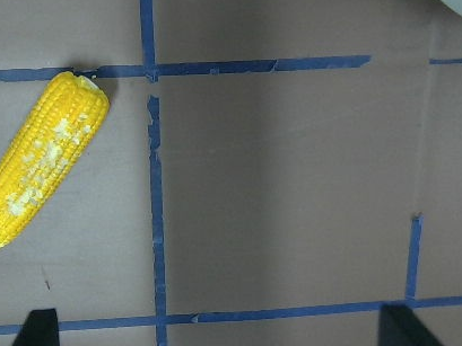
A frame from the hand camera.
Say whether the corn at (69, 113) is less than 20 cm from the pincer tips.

no

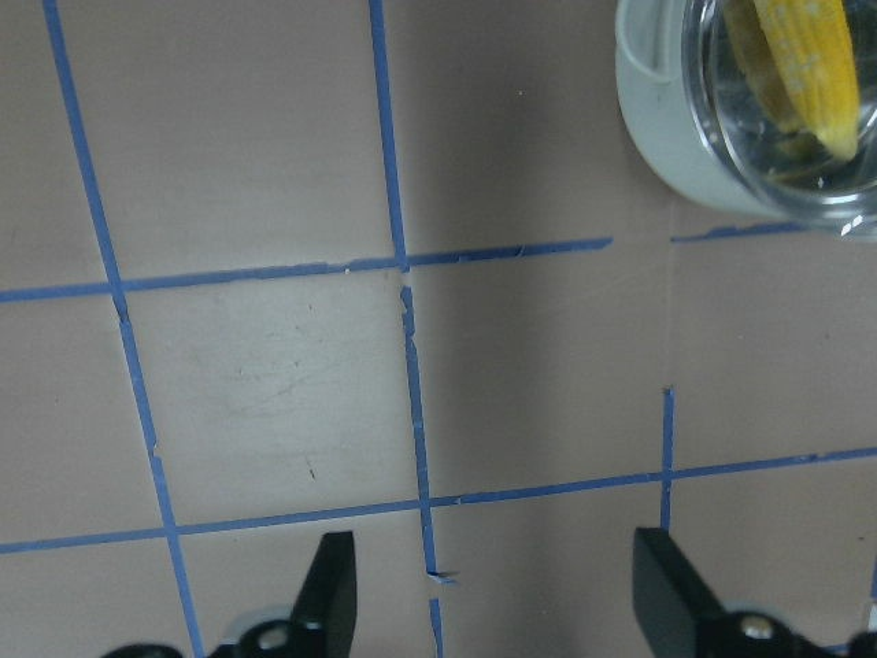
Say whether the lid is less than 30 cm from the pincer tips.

no

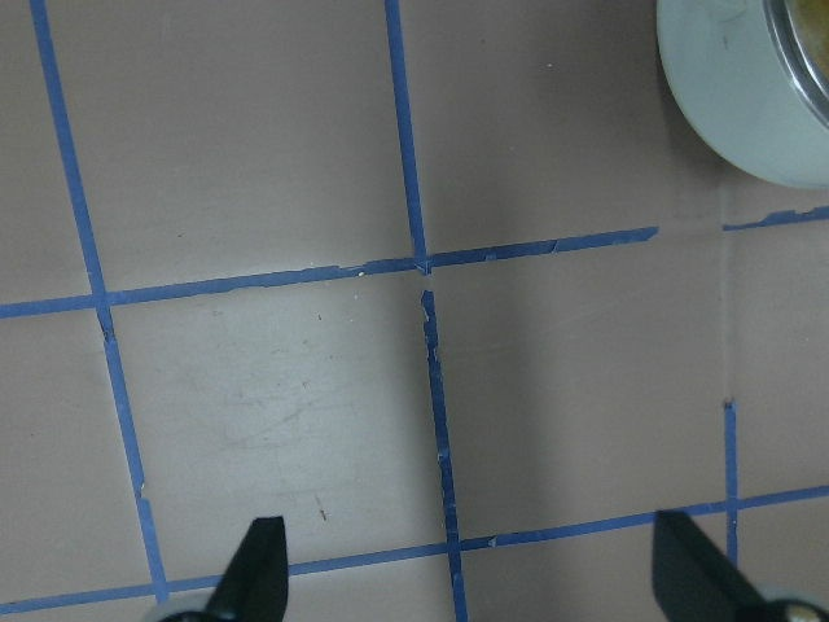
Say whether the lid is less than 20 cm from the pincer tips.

no

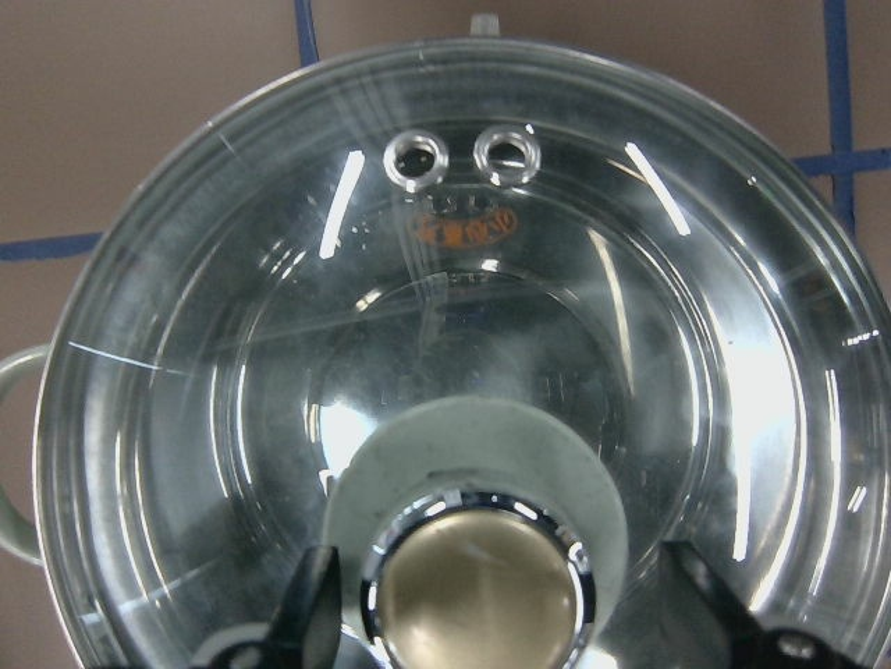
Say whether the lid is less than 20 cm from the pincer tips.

yes

